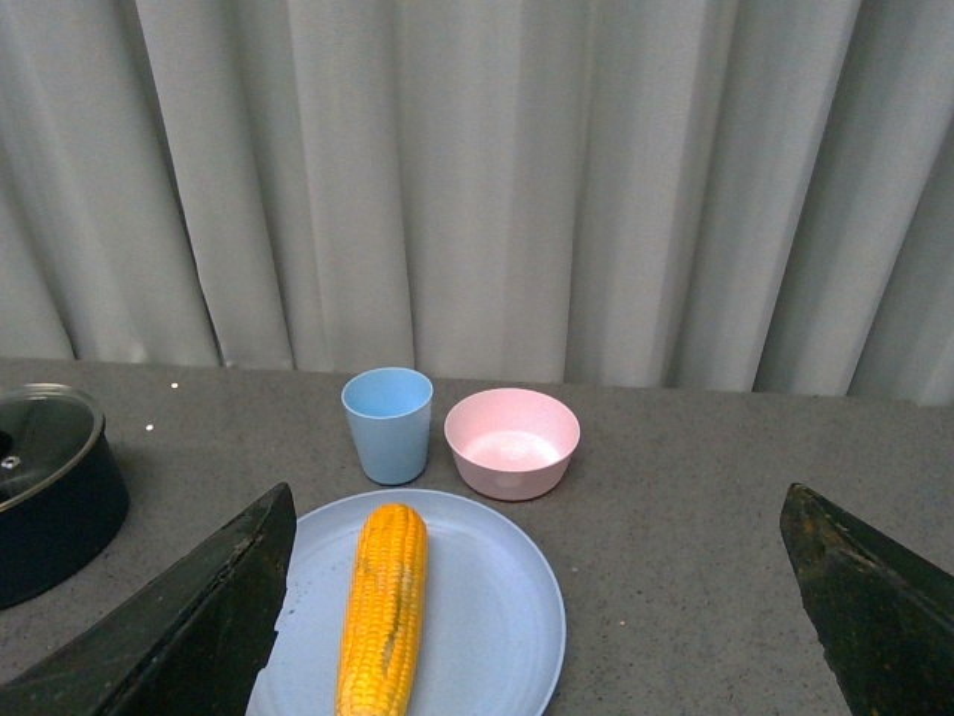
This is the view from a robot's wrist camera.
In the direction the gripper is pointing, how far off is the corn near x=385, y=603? Estimated 16.3 centimetres.
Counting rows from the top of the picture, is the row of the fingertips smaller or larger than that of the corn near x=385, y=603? The row number is smaller for the fingertips.
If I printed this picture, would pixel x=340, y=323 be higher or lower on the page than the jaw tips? In the picture, pixel x=340, y=323 appears higher than the jaw tips.
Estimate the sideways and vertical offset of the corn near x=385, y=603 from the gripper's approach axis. It's 6.5 centimetres to the left and 23.5 centimetres down in the gripper's frame.
